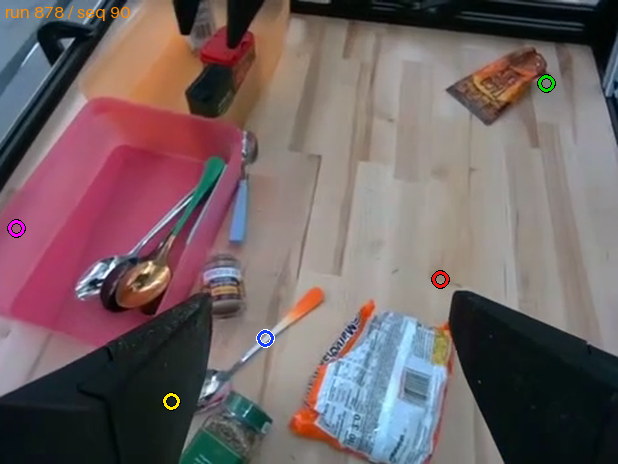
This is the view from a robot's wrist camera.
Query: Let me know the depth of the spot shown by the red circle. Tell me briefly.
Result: The spot shown by the red circle sits about 17.0 in away.
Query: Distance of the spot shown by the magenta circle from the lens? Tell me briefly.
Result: Estimated at 16.1 in.
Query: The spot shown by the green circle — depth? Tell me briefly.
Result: 23.1 in or so.
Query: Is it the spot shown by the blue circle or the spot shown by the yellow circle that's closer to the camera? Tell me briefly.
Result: The closer one is the spot shown by the yellow circle.
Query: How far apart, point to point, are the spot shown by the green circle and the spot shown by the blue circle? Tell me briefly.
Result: Best guess: 20.4 in.
